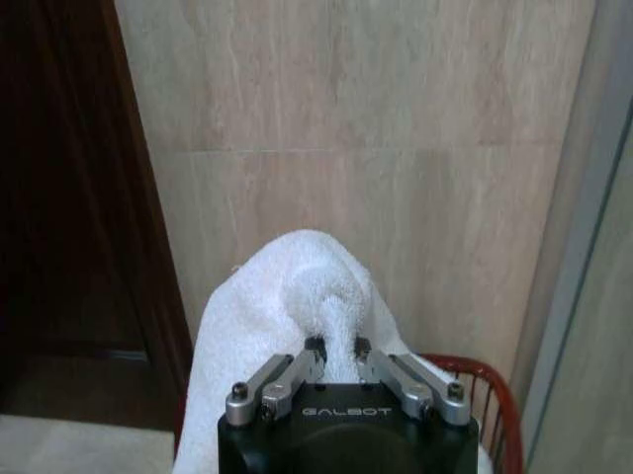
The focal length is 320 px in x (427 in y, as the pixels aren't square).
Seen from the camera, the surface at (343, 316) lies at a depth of 18.6cm.
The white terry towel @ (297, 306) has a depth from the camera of 19.3cm.
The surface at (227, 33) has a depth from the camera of 32.7cm.
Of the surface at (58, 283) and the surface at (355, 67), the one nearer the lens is the surface at (355, 67).
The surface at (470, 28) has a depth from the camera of 29.7cm.
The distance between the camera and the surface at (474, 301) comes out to 39.4cm.
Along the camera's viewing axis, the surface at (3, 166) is 54.4cm out.
